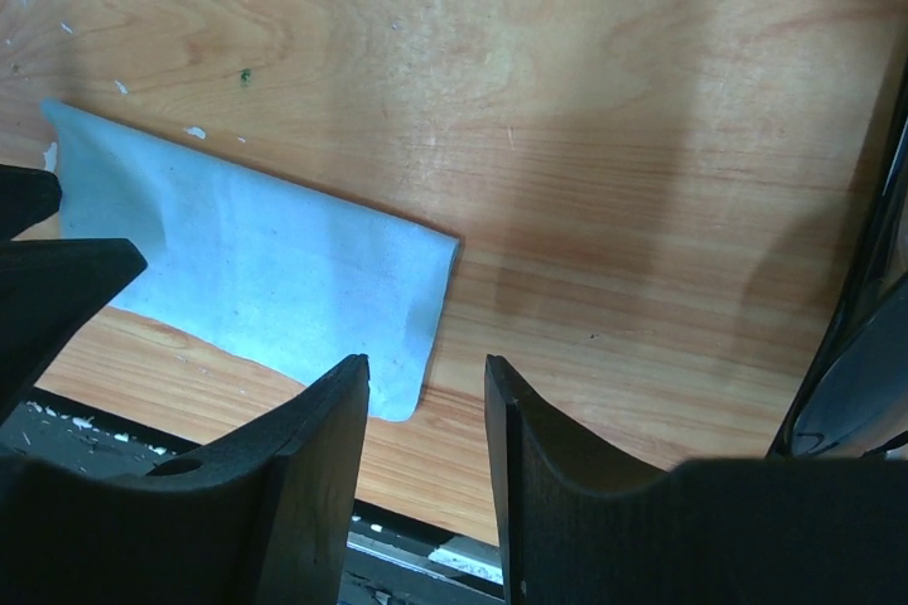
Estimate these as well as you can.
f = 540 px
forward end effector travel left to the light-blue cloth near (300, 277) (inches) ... 1.4
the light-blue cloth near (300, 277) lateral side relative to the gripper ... left
